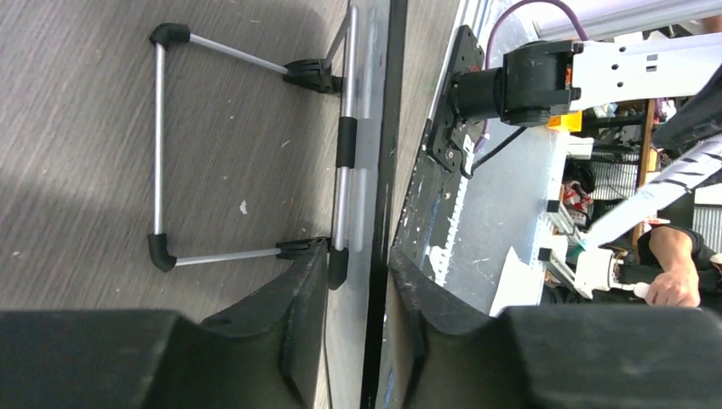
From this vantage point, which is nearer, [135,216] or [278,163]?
[135,216]

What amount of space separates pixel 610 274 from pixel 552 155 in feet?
1.336

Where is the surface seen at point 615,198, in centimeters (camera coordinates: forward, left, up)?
(365.0, -254.8, 8.9)

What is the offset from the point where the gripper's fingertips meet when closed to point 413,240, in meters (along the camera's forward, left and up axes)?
(0.304, -0.067, -0.024)

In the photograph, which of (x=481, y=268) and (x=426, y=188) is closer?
(x=426, y=188)

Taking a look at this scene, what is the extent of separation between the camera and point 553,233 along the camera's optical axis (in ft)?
2.925

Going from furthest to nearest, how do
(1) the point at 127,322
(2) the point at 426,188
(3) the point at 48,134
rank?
(2) the point at 426,188, (3) the point at 48,134, (1) the point at 127,322

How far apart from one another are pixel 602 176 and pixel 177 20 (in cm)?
442.3

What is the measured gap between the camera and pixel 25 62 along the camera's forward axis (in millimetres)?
187

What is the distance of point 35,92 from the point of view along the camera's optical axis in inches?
7.48

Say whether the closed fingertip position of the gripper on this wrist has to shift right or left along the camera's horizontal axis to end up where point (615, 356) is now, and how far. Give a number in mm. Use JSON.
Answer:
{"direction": "right", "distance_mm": 25}

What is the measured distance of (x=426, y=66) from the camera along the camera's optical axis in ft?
1.494

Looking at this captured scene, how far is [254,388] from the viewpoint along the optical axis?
2.22 inches

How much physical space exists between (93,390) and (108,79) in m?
0.239

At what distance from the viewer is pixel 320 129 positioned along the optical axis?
335 mm

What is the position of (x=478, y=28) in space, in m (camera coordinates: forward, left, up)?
(0.543, -0.174, 0.265)

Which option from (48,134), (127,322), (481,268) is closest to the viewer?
(127,322)

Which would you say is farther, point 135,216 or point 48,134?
point 135,216

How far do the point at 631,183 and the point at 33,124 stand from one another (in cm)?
433.3

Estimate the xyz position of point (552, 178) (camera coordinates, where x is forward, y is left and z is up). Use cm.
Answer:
(86.0, -45.0, 6.7)

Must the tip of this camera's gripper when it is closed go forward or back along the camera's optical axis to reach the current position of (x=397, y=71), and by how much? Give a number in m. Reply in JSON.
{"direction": "back", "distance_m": 0.028}

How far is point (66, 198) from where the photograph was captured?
0.202 m

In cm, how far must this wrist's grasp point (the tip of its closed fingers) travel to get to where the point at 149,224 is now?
15.7

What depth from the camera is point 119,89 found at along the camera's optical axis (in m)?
0.217

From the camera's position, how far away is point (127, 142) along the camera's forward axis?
0.222 meters

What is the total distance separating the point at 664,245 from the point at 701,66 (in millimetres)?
629

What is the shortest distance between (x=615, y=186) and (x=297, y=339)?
441.7 centimetres
